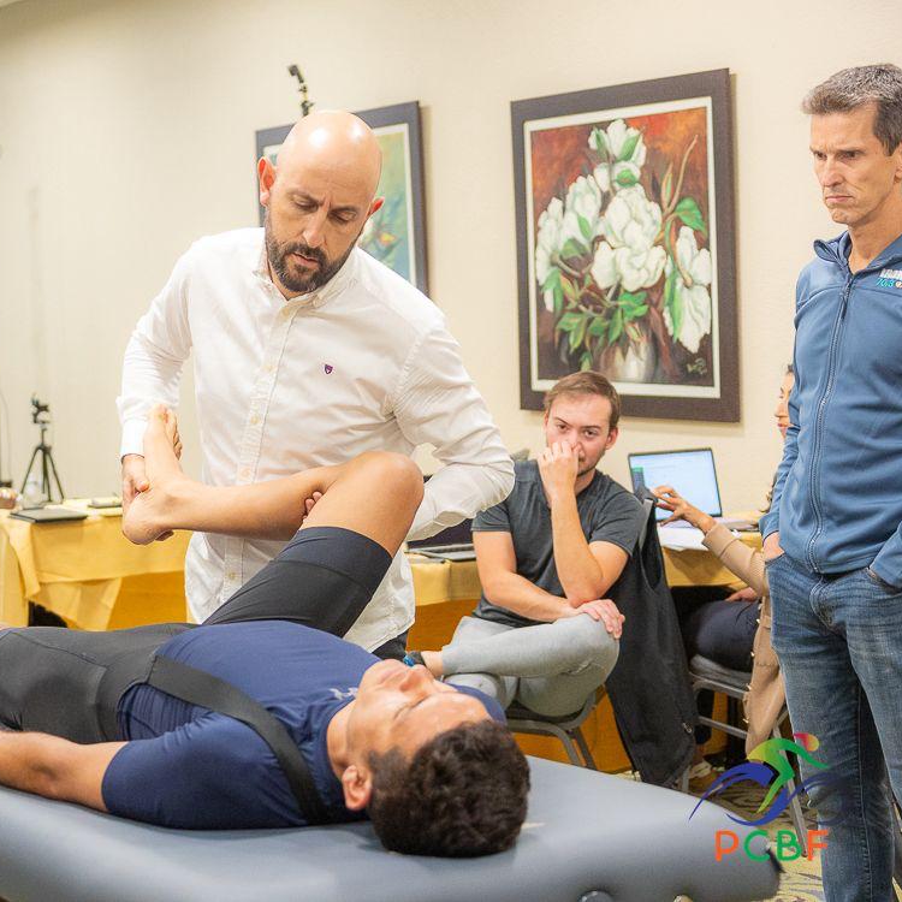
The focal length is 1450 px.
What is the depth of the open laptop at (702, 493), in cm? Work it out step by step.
Edge pixels: (628, 462), (760, 509)
True size: about 39.3 cm
Size in pixels = sqrt((760 - 628)^2 + (509 - 462)^2) = 140 px
Distance from the camera = focal length * true size / size in pixels = 1450 * 39.3 / 140 = 407.0 cm
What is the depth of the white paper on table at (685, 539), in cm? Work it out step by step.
Edge pixels: (659, 537), (704, 537)
True size: about 11.1 cm
Size in pixels = 704 - 659 = 45 px
Distance from the camera = focal length * true size / size in pixels = 1450 * 11.1 / 45 = 357.7 cm
